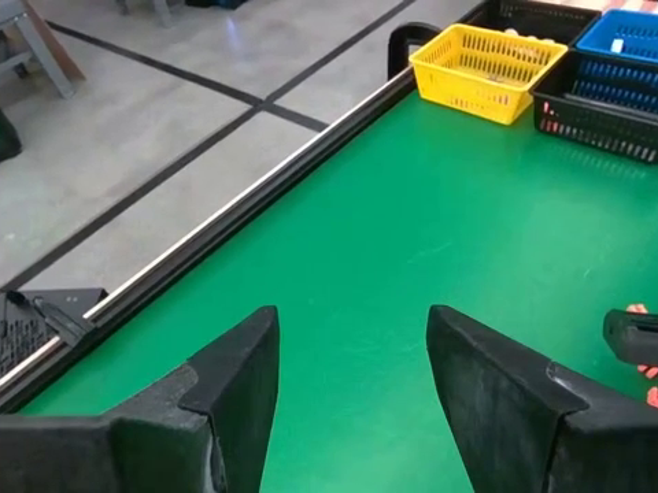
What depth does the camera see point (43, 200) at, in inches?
89 inches.
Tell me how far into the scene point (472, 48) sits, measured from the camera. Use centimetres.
63 centimetres.
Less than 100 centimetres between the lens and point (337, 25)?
No.
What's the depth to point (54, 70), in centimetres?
299 centimetres.
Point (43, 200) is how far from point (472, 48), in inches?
93 inches.
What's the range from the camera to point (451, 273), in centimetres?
42 centimetres.
